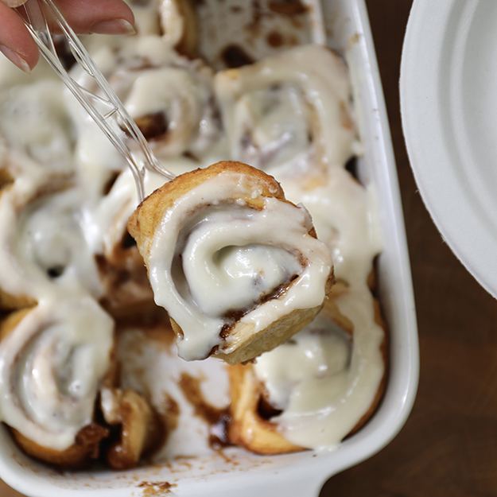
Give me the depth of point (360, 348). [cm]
Roughly 44.8 cm.
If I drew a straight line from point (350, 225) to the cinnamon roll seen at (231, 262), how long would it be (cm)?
approx 7.1 cm
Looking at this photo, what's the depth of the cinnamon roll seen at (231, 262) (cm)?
Around 39.9 cm.
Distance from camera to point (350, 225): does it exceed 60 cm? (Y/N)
N
